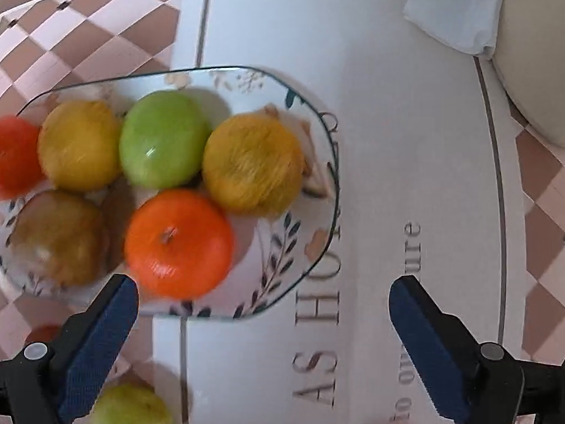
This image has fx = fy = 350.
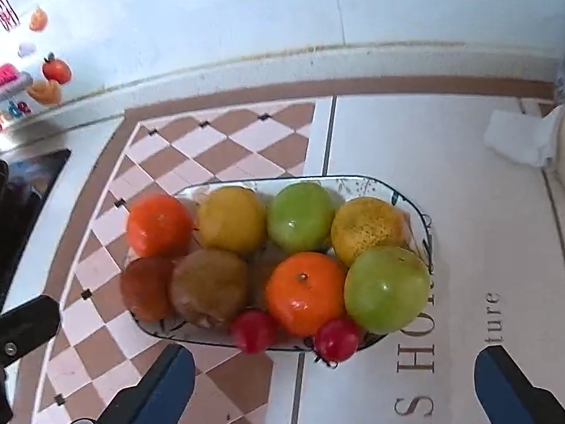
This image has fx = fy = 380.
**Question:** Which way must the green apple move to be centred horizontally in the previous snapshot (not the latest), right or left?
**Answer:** right

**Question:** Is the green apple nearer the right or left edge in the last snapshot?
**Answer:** right

